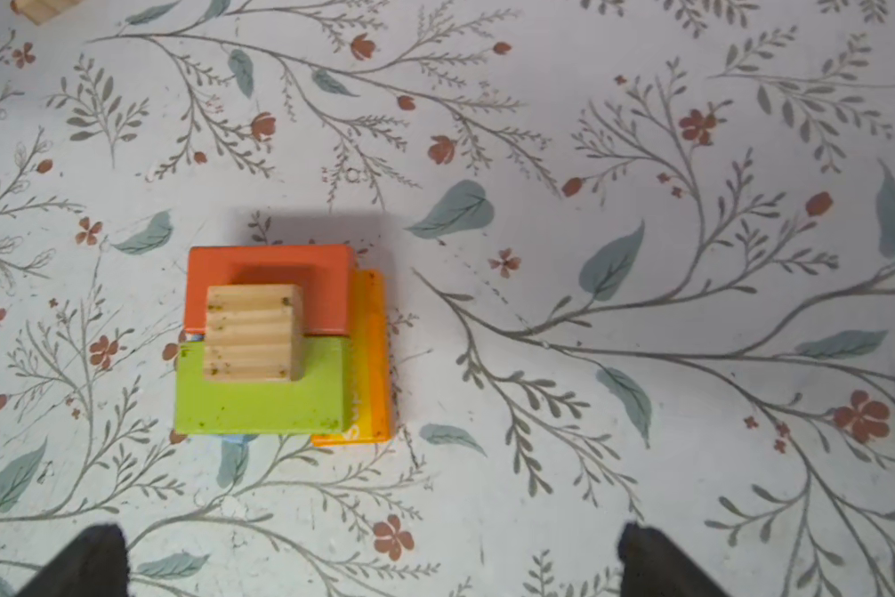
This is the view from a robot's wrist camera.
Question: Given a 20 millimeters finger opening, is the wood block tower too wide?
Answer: yes

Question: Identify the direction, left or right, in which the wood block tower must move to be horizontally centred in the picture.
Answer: right

